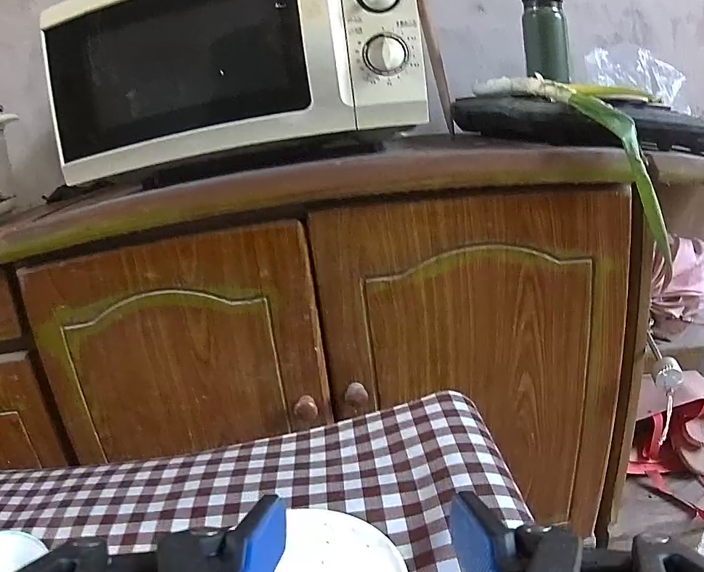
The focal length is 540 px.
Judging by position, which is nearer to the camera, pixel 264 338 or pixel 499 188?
pixel 499 188

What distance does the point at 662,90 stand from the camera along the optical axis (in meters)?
0.829

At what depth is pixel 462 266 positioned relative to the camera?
581 mm

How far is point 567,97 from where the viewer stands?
556 millimetres

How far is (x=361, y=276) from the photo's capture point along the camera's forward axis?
0.585 meters

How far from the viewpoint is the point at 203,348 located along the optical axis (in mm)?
607

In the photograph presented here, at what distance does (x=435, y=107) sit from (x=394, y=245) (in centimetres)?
46.5

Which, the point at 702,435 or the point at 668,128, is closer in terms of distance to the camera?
the point at 668,128

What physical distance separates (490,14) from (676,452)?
897 millimetres

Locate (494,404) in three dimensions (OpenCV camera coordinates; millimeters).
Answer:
(175, 142, 634)

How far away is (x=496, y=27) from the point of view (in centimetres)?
94.9

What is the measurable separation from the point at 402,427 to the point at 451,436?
5.5 centimetres

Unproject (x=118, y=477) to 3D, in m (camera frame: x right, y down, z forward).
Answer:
(-0.246, 0.192, 0.500)

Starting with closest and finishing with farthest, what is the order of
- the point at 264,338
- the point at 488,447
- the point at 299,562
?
the point at 299,562
the point at 488,447
the point at 264,338

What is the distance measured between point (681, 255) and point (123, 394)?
0.827 m

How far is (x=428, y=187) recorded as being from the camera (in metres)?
0.549

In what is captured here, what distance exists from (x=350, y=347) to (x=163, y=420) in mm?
256

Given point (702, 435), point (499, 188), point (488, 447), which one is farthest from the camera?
point (702, 435)

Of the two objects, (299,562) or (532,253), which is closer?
(299,562)

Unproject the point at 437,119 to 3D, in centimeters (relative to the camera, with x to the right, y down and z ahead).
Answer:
(14.8, -30.0, 92.4)

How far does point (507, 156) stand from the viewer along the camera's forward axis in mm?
542

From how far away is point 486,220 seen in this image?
566 millimetres

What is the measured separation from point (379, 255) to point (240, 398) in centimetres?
23.6
